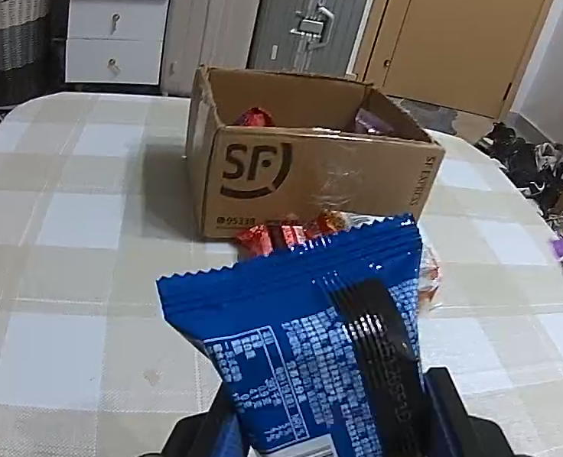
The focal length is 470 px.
cardboard box position in the image ... (309, 164)
point (144, 277) depth from viewpoint ... 0.34 m
checked tabletop in frame ... True
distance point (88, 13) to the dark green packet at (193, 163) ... No dark green packet visible
measured depth of point (174, 406) ... 0.26 m
